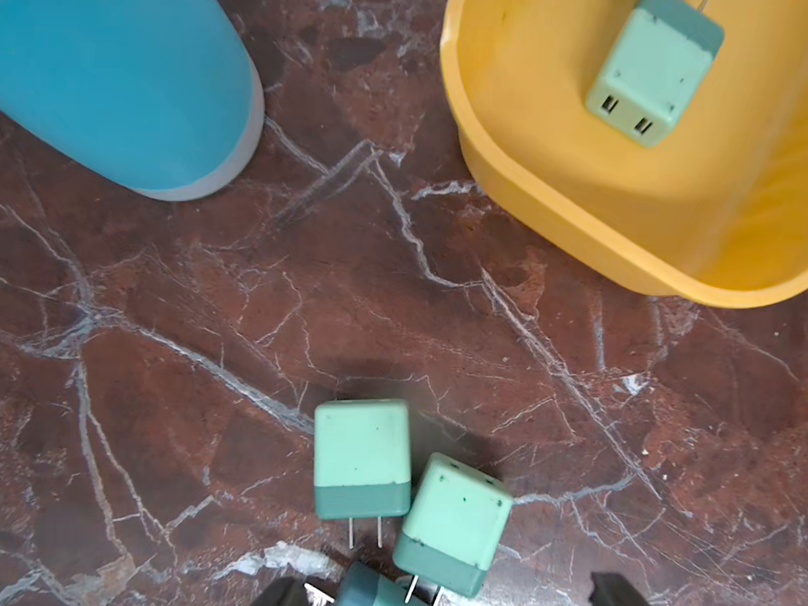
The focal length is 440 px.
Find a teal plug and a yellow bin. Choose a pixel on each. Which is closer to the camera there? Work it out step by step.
Teal plug: at (668, 43), depth ~ 18.5 cm
Yellow bin: at (724, 216), depth ~ 21.3 cm
Comparison: 18.5 < 21.3
Closer to the camera: teal plug
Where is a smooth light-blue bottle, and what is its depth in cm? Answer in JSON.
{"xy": [107, 54], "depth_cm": 12.9}
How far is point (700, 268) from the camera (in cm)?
21.0
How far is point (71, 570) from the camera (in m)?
0.20
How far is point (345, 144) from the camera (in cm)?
21.0
